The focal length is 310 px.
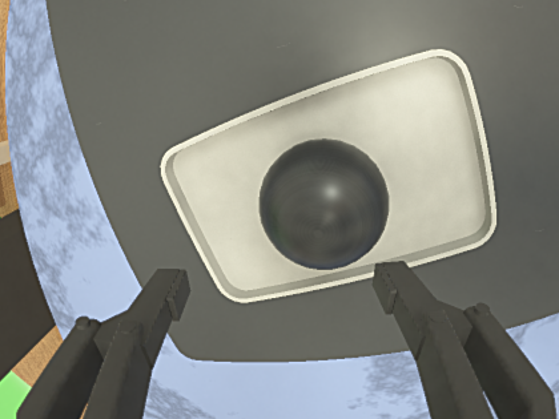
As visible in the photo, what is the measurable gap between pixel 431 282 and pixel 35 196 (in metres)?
0.384

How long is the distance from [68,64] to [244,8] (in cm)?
15.8

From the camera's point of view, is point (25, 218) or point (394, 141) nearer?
point (394, 141)

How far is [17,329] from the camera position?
0.993 m

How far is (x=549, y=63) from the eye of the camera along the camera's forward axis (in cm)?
12.5

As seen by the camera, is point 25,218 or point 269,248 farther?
point 25,218

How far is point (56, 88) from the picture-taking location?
0.666 ft

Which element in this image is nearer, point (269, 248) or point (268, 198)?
point (268, 198)

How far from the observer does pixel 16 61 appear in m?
0.201

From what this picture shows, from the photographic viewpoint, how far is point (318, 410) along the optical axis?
0.941 ft

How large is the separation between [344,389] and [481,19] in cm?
32.4

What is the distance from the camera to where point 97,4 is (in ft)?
0.553

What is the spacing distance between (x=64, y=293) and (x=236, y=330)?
0.777 ft

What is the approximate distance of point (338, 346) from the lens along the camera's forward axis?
24.0 centimetres

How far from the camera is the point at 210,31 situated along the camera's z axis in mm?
166

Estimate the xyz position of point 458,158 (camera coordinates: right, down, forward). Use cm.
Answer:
(10.8, -3.0, 16.2)

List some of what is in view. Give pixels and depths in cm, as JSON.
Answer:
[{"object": "ball", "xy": [324, 204], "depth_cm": 12.3}, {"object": "tray", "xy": [368, 113], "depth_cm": 16.5}]

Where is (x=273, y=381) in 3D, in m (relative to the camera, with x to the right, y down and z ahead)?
(-0.006, 0.174, 0.278)
